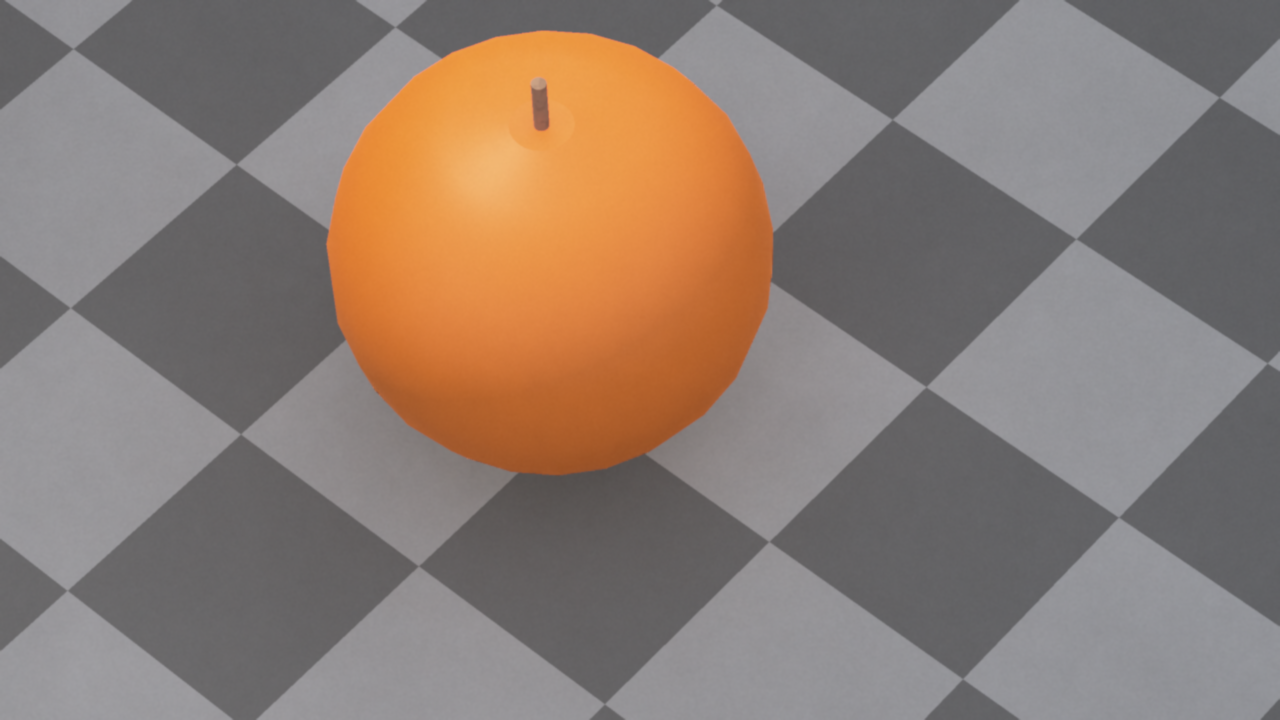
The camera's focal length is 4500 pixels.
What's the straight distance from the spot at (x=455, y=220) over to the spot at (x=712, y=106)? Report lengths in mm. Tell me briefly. Between the spot at (x=455, y=220) and the spot at (x=712, y=106), the distance is 50 millimeters.
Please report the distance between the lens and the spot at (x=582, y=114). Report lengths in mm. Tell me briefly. Relative to the camera, the spot at (x=582, y=114) sits at a depth of 697 millimeters.
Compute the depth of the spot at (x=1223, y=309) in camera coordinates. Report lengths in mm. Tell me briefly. From the lens, the spot at (x=1223, y=309) is about 753 millimeters away.
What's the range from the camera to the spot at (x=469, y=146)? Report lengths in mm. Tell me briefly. The depth of the spot at (x=469, y=146) is 695 millimeters.
